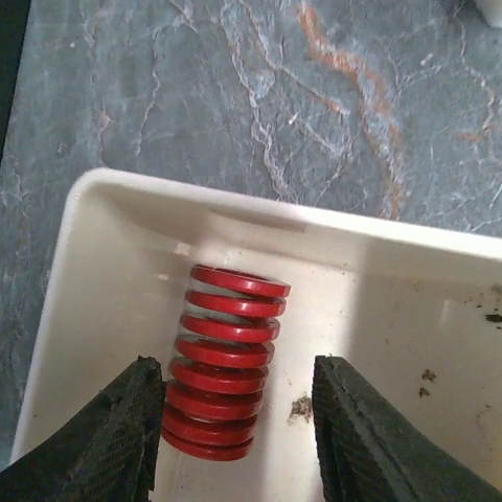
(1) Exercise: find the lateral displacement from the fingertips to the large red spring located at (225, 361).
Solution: 0.5 cm left
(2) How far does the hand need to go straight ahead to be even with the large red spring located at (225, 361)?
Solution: 1.5 cm
